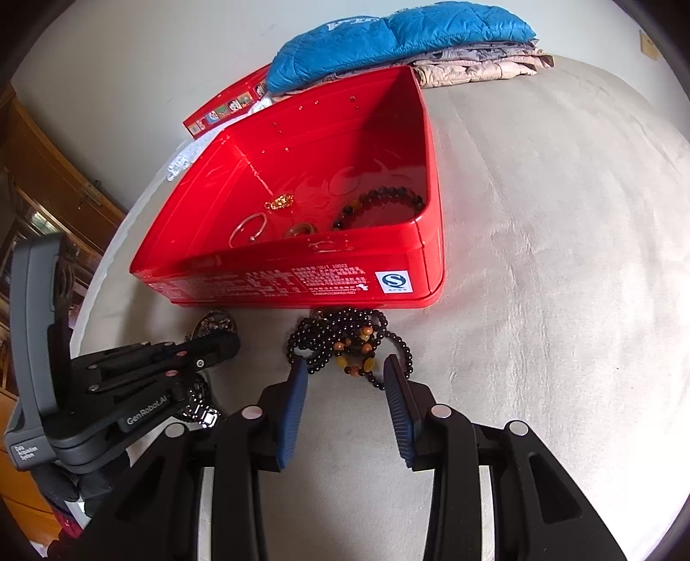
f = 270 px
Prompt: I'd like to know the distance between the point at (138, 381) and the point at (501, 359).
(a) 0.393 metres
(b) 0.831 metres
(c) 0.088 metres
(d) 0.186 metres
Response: d

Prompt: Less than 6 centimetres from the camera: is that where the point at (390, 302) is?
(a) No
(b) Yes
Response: a

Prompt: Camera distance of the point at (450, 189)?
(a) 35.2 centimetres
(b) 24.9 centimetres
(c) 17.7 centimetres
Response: c

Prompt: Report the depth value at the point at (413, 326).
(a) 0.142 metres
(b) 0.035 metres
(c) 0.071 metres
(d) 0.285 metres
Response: a

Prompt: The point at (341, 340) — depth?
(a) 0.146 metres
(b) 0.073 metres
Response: a

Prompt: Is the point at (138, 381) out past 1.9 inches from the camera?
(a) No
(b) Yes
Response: b

